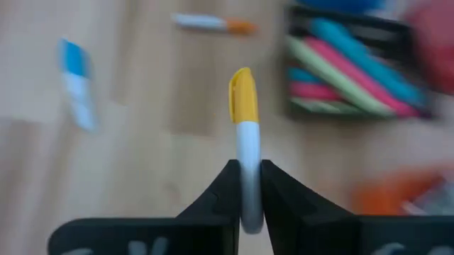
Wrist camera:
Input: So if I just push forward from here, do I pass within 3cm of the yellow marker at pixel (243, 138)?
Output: Yep
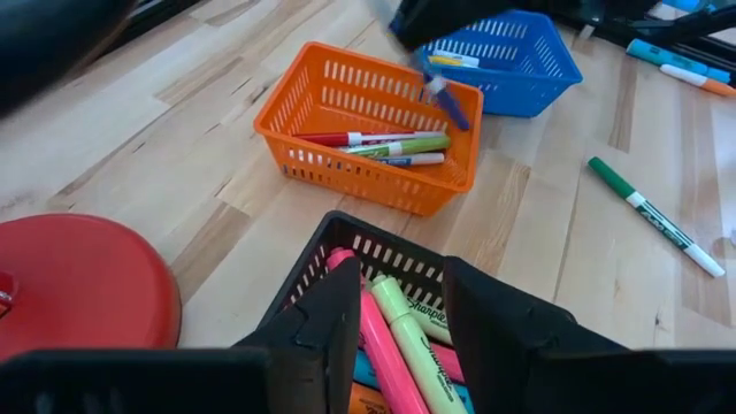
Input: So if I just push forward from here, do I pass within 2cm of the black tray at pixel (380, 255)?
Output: Nope
